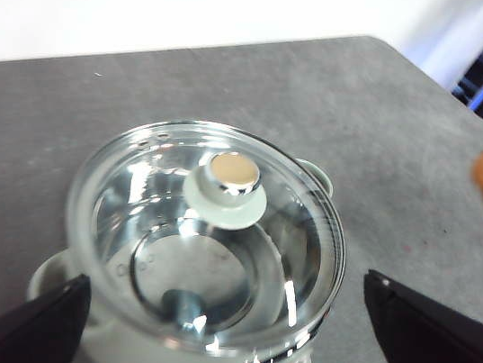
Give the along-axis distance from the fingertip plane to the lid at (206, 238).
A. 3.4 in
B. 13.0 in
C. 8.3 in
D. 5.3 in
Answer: B
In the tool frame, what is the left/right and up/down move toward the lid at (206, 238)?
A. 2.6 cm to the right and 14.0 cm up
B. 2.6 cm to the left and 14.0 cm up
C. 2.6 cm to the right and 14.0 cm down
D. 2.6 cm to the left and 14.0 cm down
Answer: D
